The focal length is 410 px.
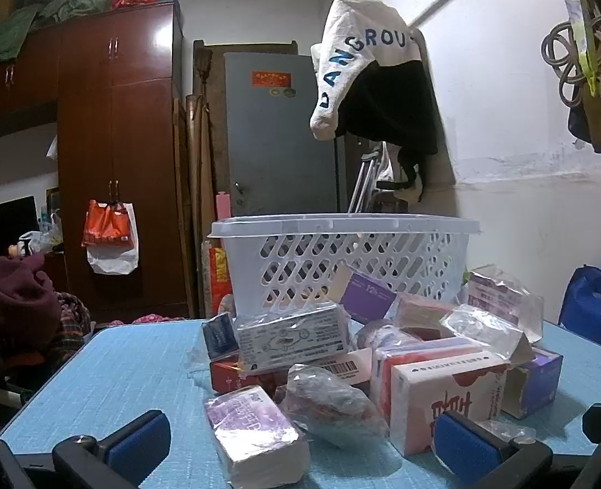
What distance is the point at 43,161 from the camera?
8.569ft

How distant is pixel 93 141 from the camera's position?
89.01 inches

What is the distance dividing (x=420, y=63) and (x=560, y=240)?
926 millimetres

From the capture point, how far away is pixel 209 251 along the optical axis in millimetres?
2622

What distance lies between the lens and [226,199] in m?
2.79

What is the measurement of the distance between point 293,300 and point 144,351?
0.17m

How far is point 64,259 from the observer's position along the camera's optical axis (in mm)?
2288

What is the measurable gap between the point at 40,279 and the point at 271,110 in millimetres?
2109

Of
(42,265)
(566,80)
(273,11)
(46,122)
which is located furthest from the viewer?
(273,11)

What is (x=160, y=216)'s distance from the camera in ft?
7.81

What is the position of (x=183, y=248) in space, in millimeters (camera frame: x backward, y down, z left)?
(-2437, 13, 714)

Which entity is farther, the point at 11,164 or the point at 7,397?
the point at 11,164

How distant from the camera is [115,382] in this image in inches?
12.75

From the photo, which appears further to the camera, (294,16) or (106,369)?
(294,16)

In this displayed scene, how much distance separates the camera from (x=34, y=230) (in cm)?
246.0

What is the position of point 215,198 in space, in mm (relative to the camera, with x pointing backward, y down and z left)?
(-2817, -329, 592)

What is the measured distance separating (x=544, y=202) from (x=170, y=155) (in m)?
2.06

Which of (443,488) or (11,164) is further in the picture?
(11,164)

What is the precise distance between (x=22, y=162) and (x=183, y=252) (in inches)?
63.18

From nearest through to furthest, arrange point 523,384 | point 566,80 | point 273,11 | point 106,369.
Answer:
point 523,384 → point 106,369 → point 566,80 → point 273,11

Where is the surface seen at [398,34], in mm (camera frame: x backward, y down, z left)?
(-1469, -865, -382)

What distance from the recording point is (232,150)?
107.87 inches

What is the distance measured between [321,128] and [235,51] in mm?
1902
